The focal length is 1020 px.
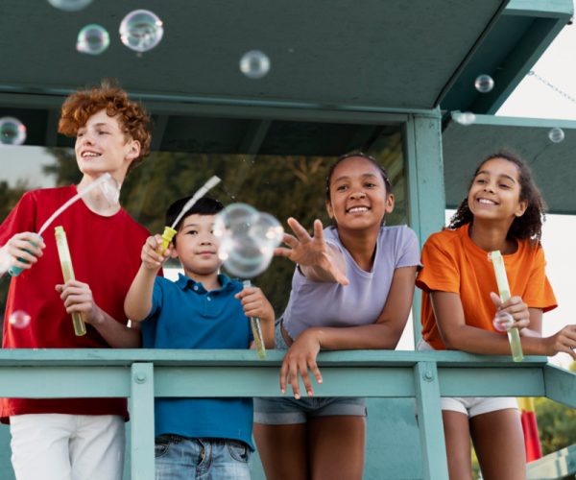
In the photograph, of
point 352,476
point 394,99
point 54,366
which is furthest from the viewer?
point 394,99

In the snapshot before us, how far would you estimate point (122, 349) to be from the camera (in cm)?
309

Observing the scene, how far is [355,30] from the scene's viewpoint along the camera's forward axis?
541 centimetres

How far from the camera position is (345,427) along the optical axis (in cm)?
376

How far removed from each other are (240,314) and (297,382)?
0.63 m

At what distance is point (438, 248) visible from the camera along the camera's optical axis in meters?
4.00

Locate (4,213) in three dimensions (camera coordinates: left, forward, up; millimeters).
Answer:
(1631, 5855, 152)

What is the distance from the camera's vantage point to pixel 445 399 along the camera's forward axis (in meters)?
3.84

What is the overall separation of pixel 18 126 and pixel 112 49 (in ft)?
2.17

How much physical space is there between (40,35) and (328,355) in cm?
290

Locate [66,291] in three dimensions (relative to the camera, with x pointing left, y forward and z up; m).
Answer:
(0.72, 3.29, -0.17)

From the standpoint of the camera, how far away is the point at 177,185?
240 inches

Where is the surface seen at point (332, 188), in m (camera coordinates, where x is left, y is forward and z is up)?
(-0.18, 4.01, 0.20)

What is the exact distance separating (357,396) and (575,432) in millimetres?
35040

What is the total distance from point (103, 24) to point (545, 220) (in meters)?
2.48

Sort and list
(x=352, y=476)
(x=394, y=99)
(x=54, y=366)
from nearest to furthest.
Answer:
(x=54, y=366) < (x=352, y=476) < (x=394, y=99)

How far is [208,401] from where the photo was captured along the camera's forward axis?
11.2 feet

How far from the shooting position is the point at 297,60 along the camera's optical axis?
569 cm

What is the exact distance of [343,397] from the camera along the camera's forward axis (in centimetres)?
377

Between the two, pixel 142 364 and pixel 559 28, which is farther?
pixel 559 28

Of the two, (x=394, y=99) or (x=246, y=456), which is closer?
(x=246, y=456)

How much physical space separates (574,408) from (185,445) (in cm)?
130

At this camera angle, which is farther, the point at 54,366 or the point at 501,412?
the point at 501,412
